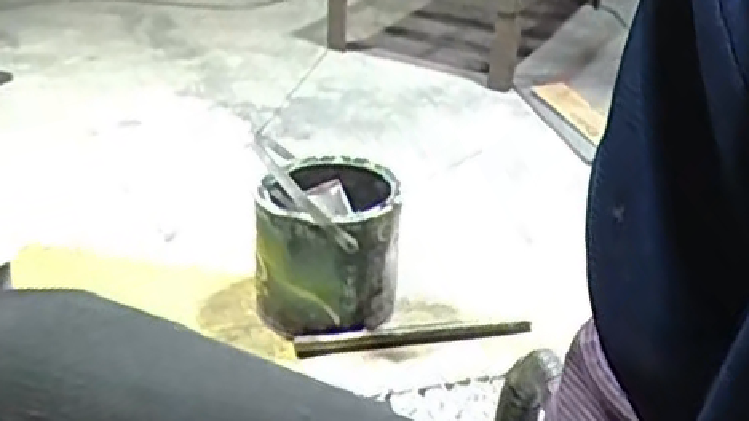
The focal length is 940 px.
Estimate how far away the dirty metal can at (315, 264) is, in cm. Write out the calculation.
Edges: (325, 156), (325, 334)
Real size ≈ 19.9 cm
Apparent size = 334 - 156 = 178 px
Distance from the camera = focal length · real size / apparent size = 940 · 19.9 / 178 = 105.1 cm
